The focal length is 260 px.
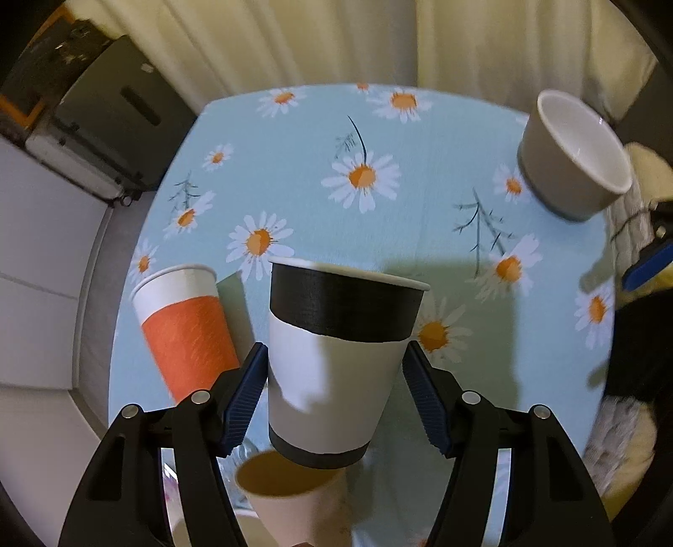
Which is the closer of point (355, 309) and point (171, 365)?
point (355, 309)

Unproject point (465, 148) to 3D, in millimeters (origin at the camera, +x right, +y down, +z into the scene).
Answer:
(111, -117, 186)

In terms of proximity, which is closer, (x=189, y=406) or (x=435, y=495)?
(x=189, y=406)

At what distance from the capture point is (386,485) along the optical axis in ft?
0.466

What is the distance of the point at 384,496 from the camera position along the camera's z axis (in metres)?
0.140

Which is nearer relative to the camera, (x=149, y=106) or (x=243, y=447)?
(x=243, y=447)

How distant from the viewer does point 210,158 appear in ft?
0.794

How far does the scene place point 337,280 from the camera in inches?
3.32

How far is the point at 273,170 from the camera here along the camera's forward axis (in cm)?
21.7

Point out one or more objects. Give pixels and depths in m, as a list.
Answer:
- tan cup (290,501): 0.094 m
- upright orange-and-white paper cup (185,328): 0.137 m

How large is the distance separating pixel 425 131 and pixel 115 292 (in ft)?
4.003

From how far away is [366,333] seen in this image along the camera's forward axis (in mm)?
88

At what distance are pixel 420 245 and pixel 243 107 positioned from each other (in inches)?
10.64

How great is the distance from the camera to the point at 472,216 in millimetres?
173

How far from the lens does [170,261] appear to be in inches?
8.67

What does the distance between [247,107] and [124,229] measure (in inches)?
42.54

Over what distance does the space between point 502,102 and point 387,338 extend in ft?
2.920

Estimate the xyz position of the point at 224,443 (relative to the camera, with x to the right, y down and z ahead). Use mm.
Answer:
(-34, 48, 61)
